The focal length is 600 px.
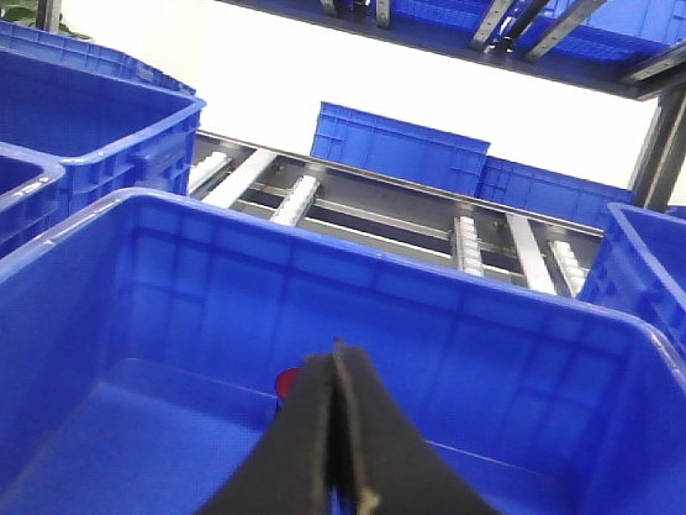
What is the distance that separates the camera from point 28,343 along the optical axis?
36.6cm

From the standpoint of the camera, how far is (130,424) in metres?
0.46

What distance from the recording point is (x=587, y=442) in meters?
0.47

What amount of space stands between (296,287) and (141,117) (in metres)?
0.40

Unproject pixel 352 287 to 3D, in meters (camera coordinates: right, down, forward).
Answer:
(0.007, 0.022, 0.460)

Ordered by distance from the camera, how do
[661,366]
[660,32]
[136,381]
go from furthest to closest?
1. [660,32]
2. [136,381]
3. [661,366]

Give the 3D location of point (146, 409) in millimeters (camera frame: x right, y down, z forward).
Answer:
(-152, 117, 471)

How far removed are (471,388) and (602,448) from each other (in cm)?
9.9

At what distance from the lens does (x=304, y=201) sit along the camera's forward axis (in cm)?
94.2

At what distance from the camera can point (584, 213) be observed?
1.41 meters

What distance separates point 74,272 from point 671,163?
1345 mm

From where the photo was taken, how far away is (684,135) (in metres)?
1.34

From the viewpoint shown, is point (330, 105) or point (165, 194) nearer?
point (165, 194)

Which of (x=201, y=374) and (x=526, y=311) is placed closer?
(x=526, y=311)

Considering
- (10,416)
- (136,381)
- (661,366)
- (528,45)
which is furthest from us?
(528,45)

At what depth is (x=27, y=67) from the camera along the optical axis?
2.434 ft

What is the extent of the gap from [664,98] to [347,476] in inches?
60.27

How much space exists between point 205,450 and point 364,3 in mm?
1296

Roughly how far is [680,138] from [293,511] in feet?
4.94

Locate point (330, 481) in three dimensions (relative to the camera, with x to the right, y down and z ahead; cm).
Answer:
(-0.2, 3.1, 8.7)

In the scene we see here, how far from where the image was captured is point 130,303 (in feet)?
1.60

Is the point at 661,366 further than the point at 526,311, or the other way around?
the point at 526,311

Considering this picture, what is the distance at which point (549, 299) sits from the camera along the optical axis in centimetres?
44.4
